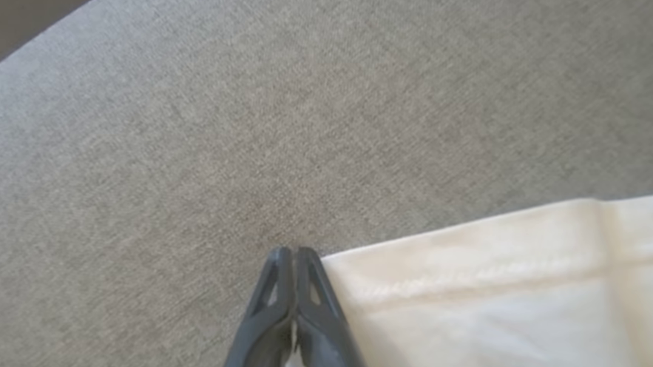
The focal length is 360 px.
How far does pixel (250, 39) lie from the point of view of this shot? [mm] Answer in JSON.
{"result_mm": 113}
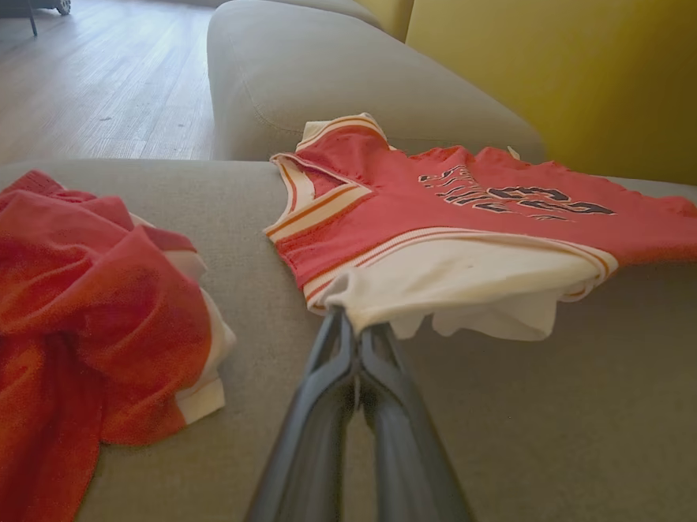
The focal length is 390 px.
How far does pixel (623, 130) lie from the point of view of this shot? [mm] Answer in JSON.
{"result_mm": 665}
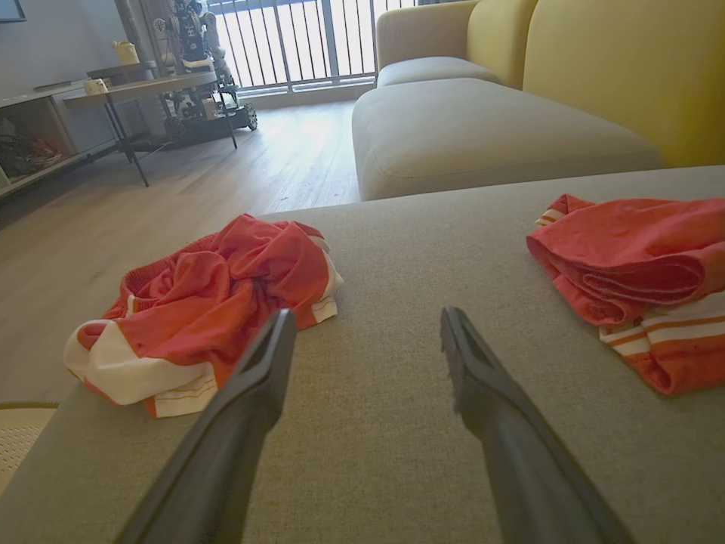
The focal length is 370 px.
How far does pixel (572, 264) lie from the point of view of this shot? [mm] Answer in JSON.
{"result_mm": 261}
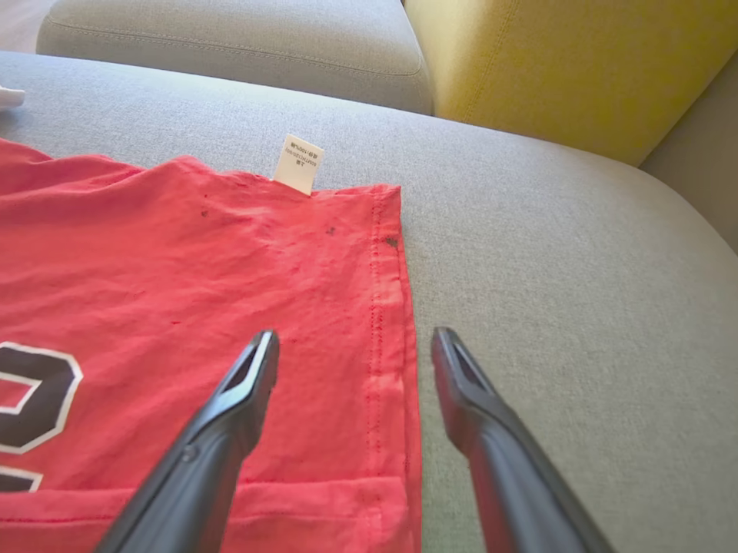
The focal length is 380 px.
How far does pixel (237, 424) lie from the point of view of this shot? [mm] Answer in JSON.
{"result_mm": 74}
